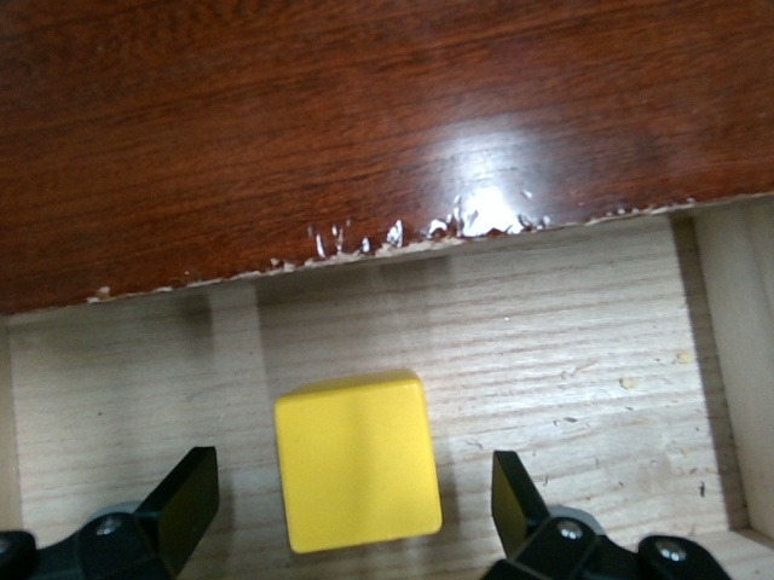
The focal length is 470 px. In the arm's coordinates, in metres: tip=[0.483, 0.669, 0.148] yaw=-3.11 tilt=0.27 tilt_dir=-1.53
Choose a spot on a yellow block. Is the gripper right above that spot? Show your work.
Yellow block: pixel (358, 459)
Going straight down, the gripper lands at: (359, 462)
Error right in the picture ≈ 0.000 m
Error up in the picture ≈ 0.004 m
Picture right, in the arm's axes = (cos(yaw), sin(yaw)) = (cos(-3.11), sin(-3.11)) = (-1.000, -0.032)
Picture up, in the arm's axes = (-sin(yaw), cos(yaw)) = (0.032, -1.000)
Move = error right * picture right + error up * picture up = 0.000 * (-1.000, -0.032) + 0.004 * (0.032, -1.000) = (0.000, -0.004) m
Target = tip + move = (0.483, 0.669) + (0.000, -0.004) = (0.483, 0.665) m
Distance to move = sqrt(0.000^2 + (-0.004)^2) = 0.004 m
Lined up (within 0.02 m)? 0.004 < 0.02, so yes
